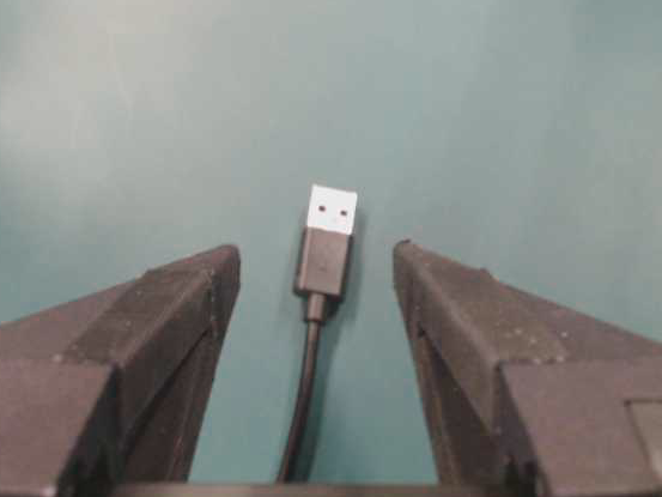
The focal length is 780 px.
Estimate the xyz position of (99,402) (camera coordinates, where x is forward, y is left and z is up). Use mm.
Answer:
(76, 23, -15)

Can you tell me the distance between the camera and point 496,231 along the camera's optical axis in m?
0.173

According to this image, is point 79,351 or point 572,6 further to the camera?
point 572,6

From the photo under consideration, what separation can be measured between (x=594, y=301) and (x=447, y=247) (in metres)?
0.033

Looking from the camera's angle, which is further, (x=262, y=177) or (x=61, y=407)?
(x=262, y=177)

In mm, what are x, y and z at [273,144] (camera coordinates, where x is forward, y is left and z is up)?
(177, 13, 24)

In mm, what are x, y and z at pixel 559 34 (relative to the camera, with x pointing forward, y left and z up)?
(186, -54, 51)

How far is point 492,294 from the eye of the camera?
111 millimetres

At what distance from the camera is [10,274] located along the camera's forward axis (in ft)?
0.549

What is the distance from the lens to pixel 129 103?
178 millimetres

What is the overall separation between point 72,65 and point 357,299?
85 mm

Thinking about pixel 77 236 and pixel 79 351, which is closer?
pixel 79 351

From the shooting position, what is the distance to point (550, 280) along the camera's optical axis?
17.0cm

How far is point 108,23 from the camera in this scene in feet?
0.601

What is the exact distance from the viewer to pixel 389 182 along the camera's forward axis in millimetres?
176

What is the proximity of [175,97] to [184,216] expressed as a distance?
1.13 inches

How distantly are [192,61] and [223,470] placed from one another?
0.092 m

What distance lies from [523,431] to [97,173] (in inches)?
4.97

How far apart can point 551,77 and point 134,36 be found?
3.85 inches

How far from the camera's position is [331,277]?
0.529 ft

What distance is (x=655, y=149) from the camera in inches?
7.01
